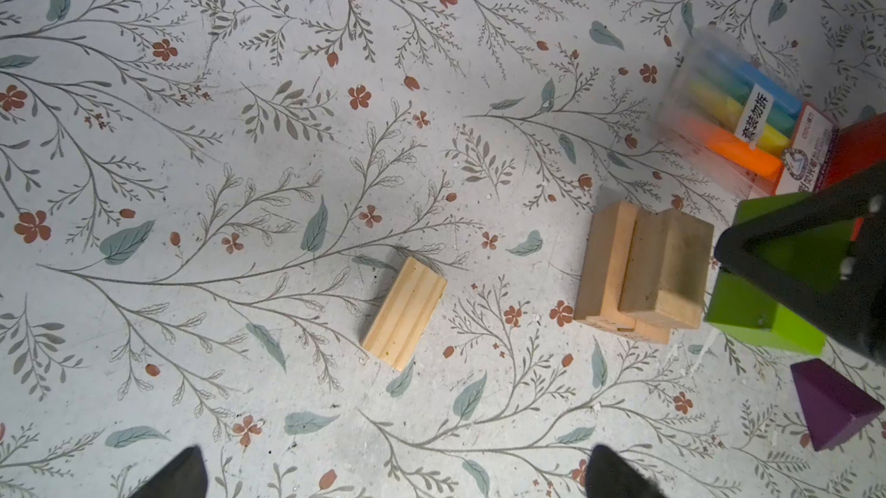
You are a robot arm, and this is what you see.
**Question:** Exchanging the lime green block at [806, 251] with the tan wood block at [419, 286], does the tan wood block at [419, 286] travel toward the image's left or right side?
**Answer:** right

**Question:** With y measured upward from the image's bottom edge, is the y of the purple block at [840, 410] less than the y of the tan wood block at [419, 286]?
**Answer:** yes

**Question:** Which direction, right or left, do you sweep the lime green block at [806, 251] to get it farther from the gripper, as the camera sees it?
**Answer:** right

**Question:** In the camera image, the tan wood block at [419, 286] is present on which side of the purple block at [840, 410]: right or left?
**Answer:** left

